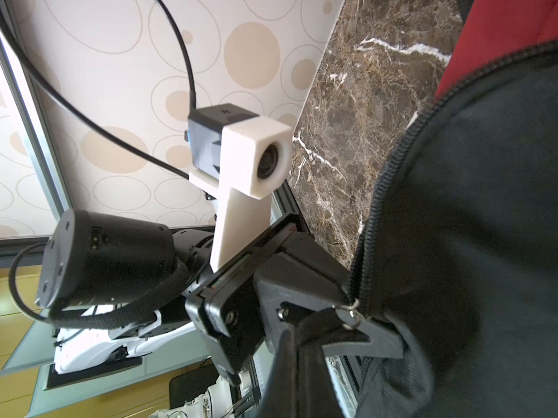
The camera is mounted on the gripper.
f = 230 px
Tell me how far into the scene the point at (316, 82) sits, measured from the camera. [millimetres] 419mm
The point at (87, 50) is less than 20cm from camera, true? no
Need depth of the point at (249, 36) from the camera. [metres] 0.413m
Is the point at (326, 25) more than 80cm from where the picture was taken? no
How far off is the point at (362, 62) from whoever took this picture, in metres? 0.323m
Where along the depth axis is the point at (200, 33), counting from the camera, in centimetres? 39.1cm
